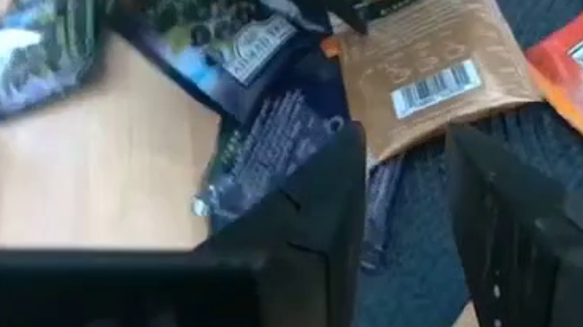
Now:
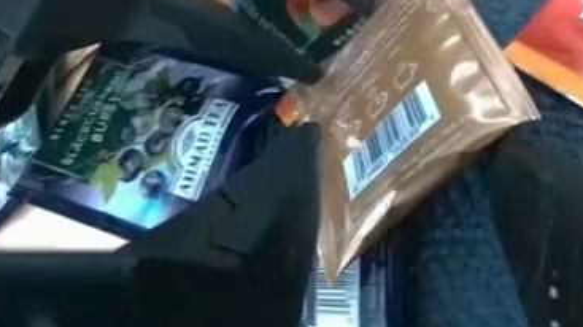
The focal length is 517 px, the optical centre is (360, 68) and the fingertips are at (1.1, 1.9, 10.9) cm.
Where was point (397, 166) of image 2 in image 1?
[443, 105]
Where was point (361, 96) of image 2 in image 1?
[410, 54]
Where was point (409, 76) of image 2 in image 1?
[457, 53]
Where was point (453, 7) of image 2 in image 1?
[495, 19]
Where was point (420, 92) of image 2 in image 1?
[466, 65]
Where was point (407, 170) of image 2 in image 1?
[450, 110]
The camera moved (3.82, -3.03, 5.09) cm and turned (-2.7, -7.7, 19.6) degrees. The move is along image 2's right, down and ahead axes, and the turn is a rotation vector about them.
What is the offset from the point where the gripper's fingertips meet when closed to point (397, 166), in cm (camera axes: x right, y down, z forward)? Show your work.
In image 1: (443, 105)
Lens distortion: small
Corrected for the turn = (443, 105) rotated by (2.7, 7.7, -19.6) degrees = (519, 39)
Parallax in y = 39 - 166 = -127 px
Pixels from centre = 39 - 68 = -29 px
Depth = (focal length * move down - pixels from centre * move ahead) / parallax = (517 * (-3.03) - (-29) * 5.09) / (-127) = (-1566.51 - (-147.61)) / (-127) = -1418.9 / (-127) = 11.2 cm
Right of the camera = (x - centre x) * depth / focal length = (397 - 360) * 11.2 / 517 = 0.8 cm
Down from the camera = (y - centre y) * depth / focal length = (166 - 68) * 11.2 / 517 = 2.1 cm
Offset = (right, down, depth) - fingertips = (0.8, 2.1, 11.2) - (1.1, 1.9, 10.9) = (-0.3, 0.2, 0.3) cm
Would the fingertips close on that exact spot? yes
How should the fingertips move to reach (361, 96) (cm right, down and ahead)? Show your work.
In image 1: (410, 54)
Lens distortion: small
Corrected for the turn = (410, 54) rotated by (2.7, 7.7, -19.6) degrees = (468, 1)
Parallax in x = 468 - 361 = 107 px
Pixels from centre = 468 - 360 = 108 px
Depth = (focal length * move right - pixels from centre * move ahead) / parallax = (517 * 3.82 - 108 * 5.09) / 107 = (1974.94 - 549.72) / 107 = 1425.22 / 107 = 13.3 cm
Right of the camera = (x - centre x) * depth / focal length = (361 - 360) * 13.3 / 517 = 0.0 cm
Down from the camera = (y - centre y) * depth / focal length = (96 - 68) * 13.3 / 517 = 0.7 cm
Offset = (right, down, depth) - fingertips = (0.0, 0.7, 13.3) - (1.1, 1.9, 10.9) = (-1.1, -1.2, 2.4) cm
Would the fingertips close on that exact spot? no
